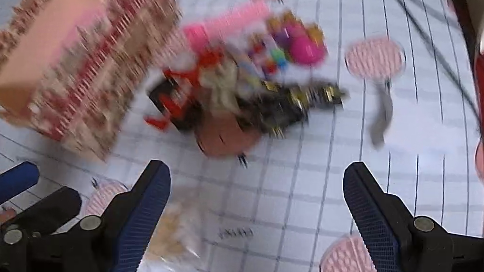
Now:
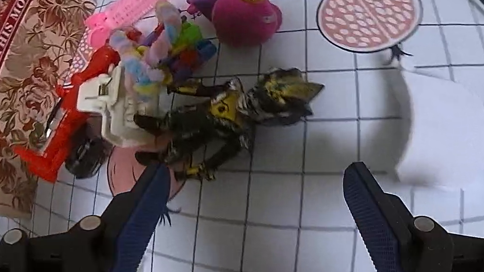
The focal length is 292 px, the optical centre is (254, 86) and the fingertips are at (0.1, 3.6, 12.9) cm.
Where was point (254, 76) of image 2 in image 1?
[307, 84]
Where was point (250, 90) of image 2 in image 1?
[315, 91]
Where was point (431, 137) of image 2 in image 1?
[403, 131]
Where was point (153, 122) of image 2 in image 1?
[247, 102]
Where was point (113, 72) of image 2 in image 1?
[227, 68]
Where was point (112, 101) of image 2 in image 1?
[228, 83]
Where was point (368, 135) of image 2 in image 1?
[368, 122]
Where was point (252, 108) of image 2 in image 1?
[315, 100]
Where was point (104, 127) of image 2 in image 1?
[215, 99]
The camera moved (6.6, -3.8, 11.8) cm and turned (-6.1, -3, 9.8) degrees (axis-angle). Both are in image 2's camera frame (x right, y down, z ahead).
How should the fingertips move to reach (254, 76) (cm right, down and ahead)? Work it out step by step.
Match in image 1: (307, 84)
Lens distortion: small
With the camera's turn undone = (307, 84) rotated by (6.1, 3, -9.8) degrees = (320, 42)
Parallax in x = 320 - 254 = 66 px
Pixels from centre = 320 - 254 = 66 px
Depth = (focal length × move right - pixels from centre × move ahead) / parallax = (292 × 6.6 - 66 × 11.8) / 66 = (1927.2 - 778.8) / 66 = 1148.4 / 66 = 17.4 cm
Right of the camera = (x - centre x) × depth / focal length = (254 - 254) × 17.4 / 292 = 0.0 cm
Down from the camera = (y - centre y) × depth / focal length = (76 - 86) × 17.4 / 292 = -0.6 cm
Offset = (right, down, depth) - fingertips = (0.0, -0.6, 17.4) - (0.1, 3.6, 12.9) = (-0.1, -4.2, 4.5) cm
If I closed now, would that point be between the fingertips? no
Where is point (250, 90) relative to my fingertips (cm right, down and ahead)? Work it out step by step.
Match in image 1: (315, 91)
Lens distortion: small
With the camera's turn undone = (315, 91) rotated by (6.1, 3, -9.8) degrees = (329, 48)
Parallax in x = 329 - 250 = 79 px
Pixels from centre = 329 - 254 = 75 px
Depth = (focal length × move right - pixels from centre × move ahead) / parallax = (292 × 6.6 - 75 × 11.8) / 79 = (1927.2 - 885) / 79 = 1042.2 / 79 = 13.2 cm
Right of the camera = (x - centre x) × depth / focal length = (250 - 254) × 13.2 / 292 = -0.2 cm
Down from the camera = (y - centre y) × depth / focal length = (90 - 86) × 13.2 / 292 = 0.2 cm
Offset = (right, down, depth) - fingertips = (-0.2, 0.2, 13.2) - (0.1, 3.6, 12.9) = (-0.3, -3.4, 0.3) cm
If I closed now, would that point be between the fingertips? no
